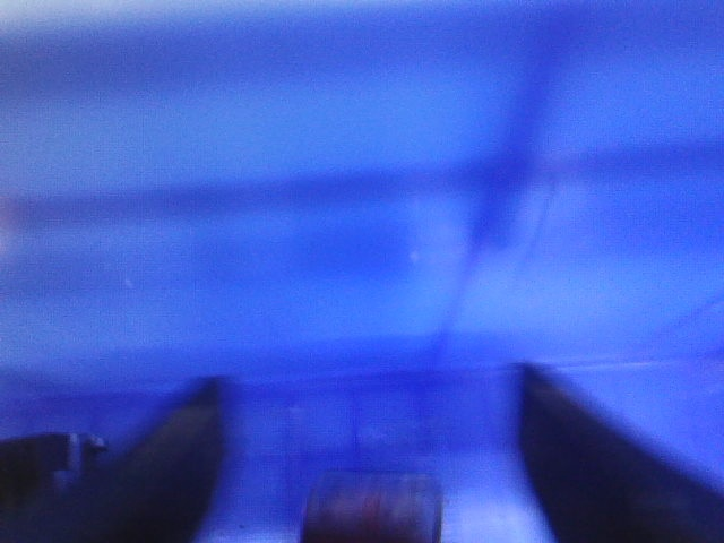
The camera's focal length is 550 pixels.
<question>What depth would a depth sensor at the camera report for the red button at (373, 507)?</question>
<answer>roughly 158 mm</answer>
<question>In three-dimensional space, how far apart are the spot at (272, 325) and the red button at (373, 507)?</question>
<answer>roughly 75 mm</answer>
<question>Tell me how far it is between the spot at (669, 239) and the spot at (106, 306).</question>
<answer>roughly 94 mm</answer>
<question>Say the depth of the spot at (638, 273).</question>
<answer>roughly 101 mm</answer>
